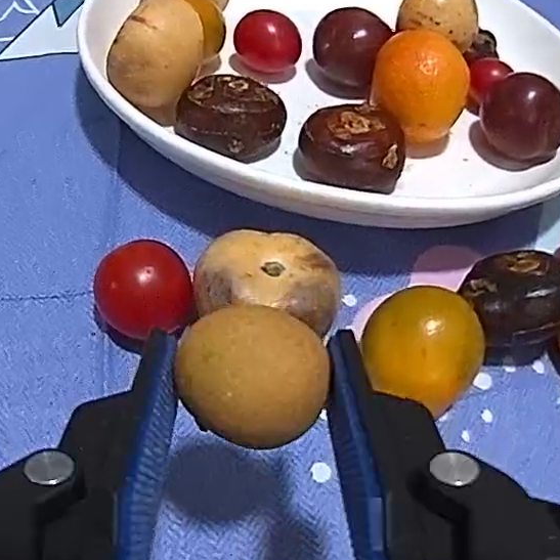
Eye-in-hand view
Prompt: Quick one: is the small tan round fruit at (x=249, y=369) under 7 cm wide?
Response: Yes.

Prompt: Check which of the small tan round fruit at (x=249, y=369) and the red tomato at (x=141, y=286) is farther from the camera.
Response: The red tomato.

